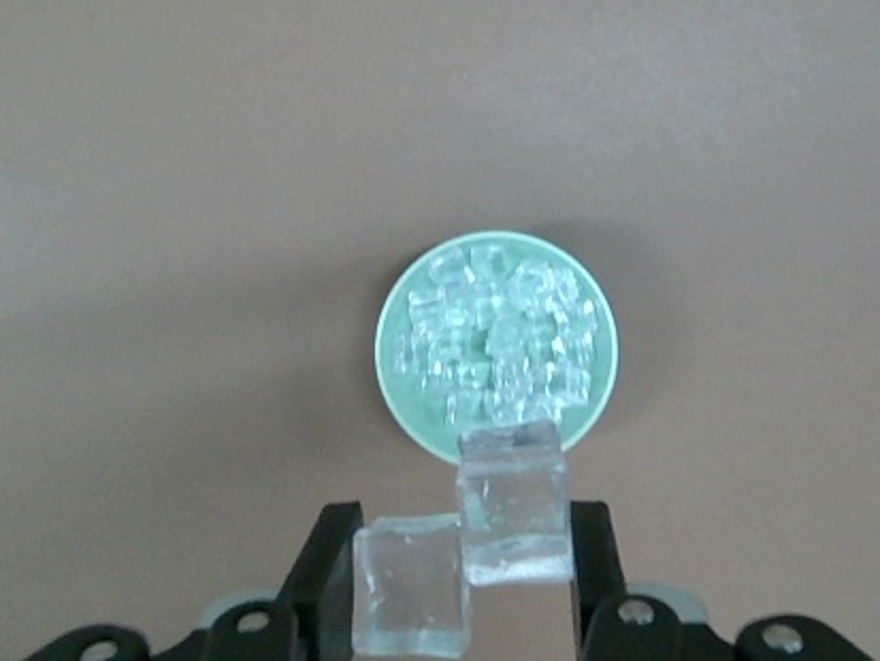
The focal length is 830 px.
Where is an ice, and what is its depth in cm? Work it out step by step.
Pixel: (412, 598)
Opposite edges: (411, 519), (411, 653)
Apparent size = 653 - 519 = 134 px
Actual size: about 2.4 cm
Distance = focal length * actual size / apparent size = 830 * 2.4 / 134 = 14.9 cm
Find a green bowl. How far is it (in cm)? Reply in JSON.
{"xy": [420, 421], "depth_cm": 47.1}
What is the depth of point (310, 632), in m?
0.122
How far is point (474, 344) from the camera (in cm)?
48.0
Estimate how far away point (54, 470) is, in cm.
51.5
